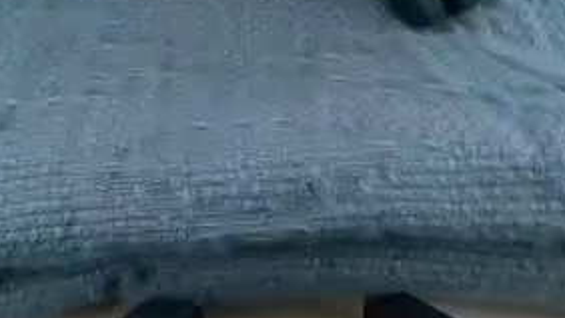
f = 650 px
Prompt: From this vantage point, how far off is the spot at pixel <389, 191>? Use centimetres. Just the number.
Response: 9.8

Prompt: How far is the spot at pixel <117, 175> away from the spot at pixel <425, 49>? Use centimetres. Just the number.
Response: 6.6

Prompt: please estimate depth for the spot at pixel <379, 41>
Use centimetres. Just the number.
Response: 13.2

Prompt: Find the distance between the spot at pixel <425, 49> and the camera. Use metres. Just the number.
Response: 0.130

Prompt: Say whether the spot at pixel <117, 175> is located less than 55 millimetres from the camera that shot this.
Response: No

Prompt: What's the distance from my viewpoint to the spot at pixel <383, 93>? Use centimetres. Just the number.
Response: 11.8

